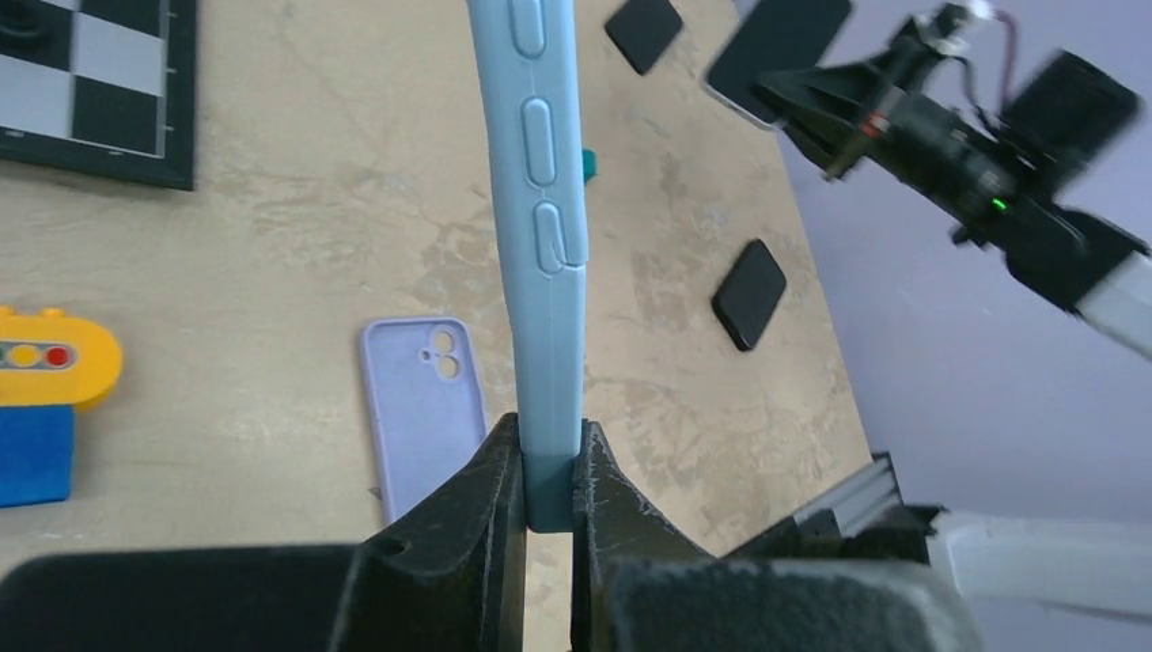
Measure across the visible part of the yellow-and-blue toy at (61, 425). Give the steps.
True span ≈ 8.0 cm
Edges: (61, 310), (61, 500)
Apparent span = 500 - 310 = 190 px
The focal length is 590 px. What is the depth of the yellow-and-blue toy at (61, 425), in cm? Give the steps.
Distance = focal length × true span / apparent span = 590 × 8.0 / 190 = 24.8 cm
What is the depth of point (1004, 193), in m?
0.400
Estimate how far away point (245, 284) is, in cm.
32.8
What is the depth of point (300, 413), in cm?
33.0
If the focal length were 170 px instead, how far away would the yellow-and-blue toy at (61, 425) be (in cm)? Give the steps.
Distance = focal length × true span / apparent span = 170 × 8.0 / 190 = 7.2 cm
